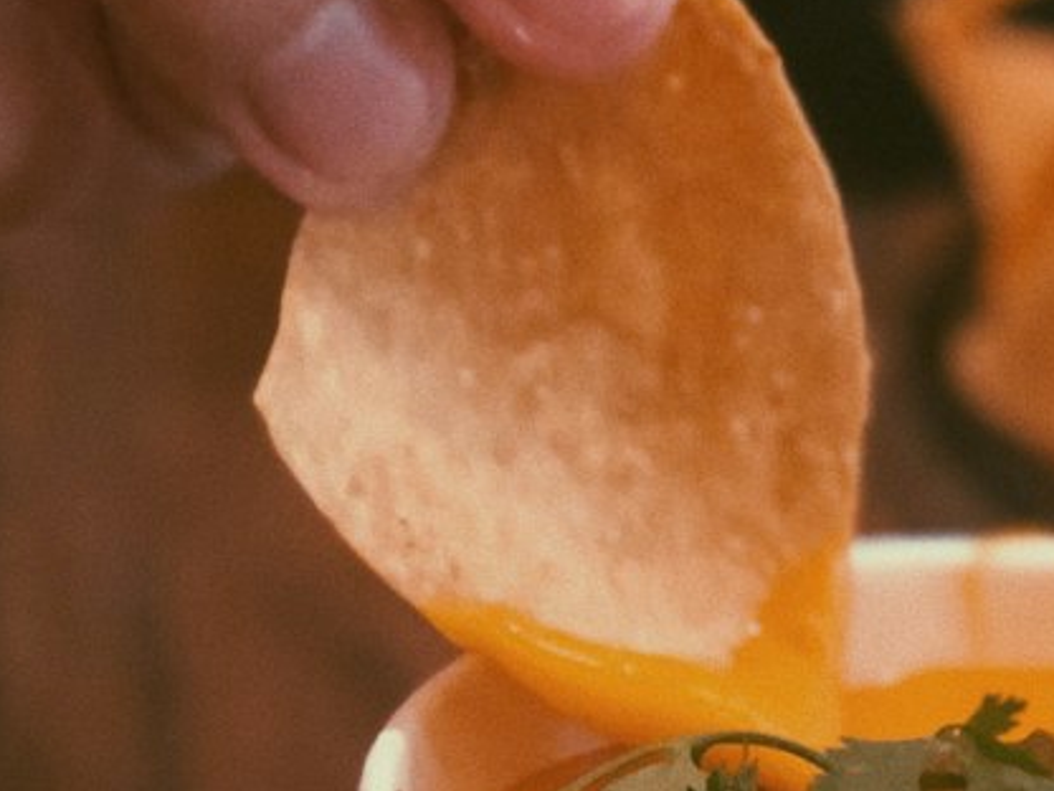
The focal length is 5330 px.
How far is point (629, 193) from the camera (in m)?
0.429
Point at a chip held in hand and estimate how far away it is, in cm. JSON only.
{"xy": [604, 381], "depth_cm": 43.3}
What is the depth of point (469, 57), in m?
0.427
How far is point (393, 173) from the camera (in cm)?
42.0
